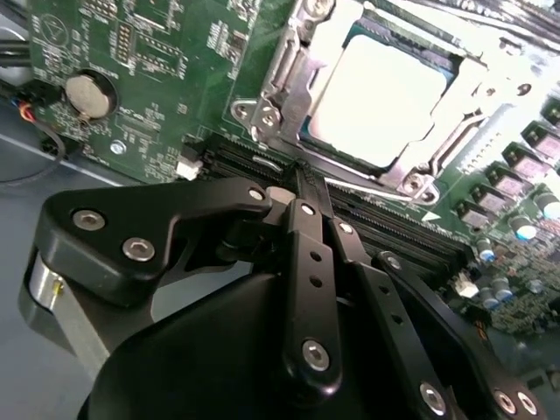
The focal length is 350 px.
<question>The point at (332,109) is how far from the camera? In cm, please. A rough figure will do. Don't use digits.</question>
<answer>fourteen centimetres</answer>
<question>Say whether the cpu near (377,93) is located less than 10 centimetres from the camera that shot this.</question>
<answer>no</answer>
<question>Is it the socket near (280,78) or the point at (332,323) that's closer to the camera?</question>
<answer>the point at (332,323)</answer>
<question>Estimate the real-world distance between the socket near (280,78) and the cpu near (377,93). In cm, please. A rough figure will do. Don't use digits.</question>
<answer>four centimetres</answer>
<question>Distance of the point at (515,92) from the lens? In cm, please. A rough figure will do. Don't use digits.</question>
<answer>thirteen centimetres</answer>
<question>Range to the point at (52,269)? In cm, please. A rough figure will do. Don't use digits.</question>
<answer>seven centimetres</answer>
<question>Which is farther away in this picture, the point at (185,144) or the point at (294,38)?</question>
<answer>the point at (185,144)</answer>
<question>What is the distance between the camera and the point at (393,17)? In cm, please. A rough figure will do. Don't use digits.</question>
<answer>twelve centimetres</answer>
